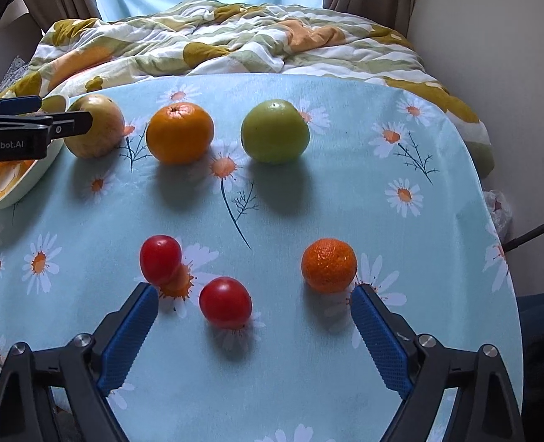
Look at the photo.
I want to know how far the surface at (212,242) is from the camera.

0.185 meters

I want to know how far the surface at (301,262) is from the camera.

0.165 meters

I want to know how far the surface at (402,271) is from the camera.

0.176 meters

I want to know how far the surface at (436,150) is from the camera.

0.233 meters

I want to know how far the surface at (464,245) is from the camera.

0.178 meters

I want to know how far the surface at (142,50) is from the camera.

0.650 meters

